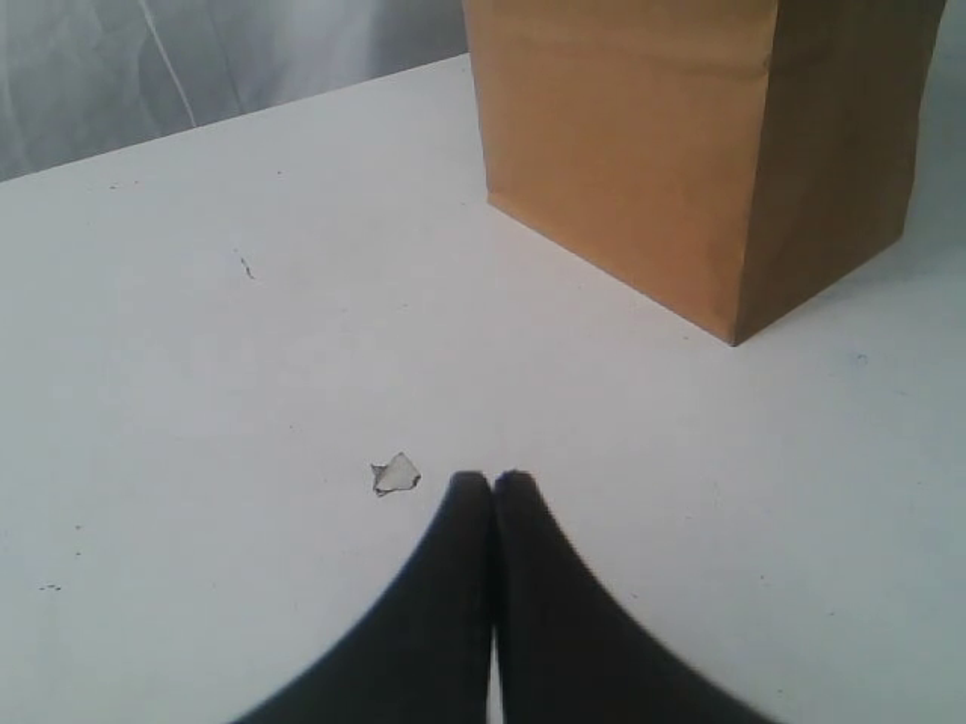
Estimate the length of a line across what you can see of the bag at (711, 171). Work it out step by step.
True size ≈ 23.5 cm
Edge pixels: (488, 171), (913, 171)
Apparent size = 913 - 488 = 425 px
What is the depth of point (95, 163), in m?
0.65
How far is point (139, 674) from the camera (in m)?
0.26
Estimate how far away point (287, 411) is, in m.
0.36
